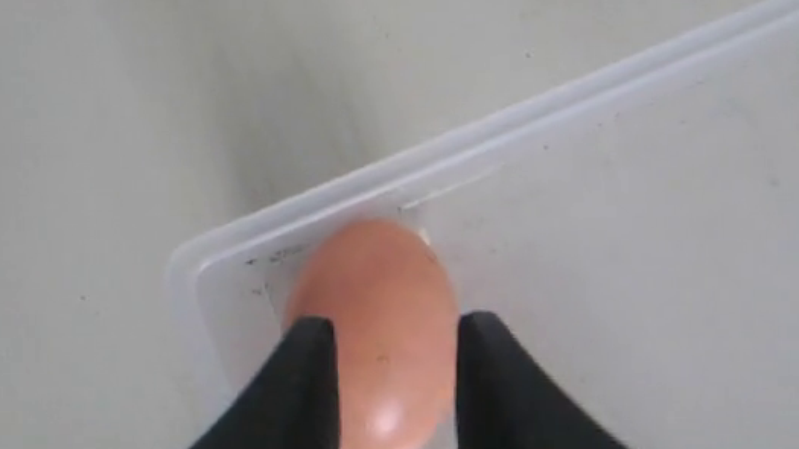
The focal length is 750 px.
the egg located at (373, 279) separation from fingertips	1.8 inches
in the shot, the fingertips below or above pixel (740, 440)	above
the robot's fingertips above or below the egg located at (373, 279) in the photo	below
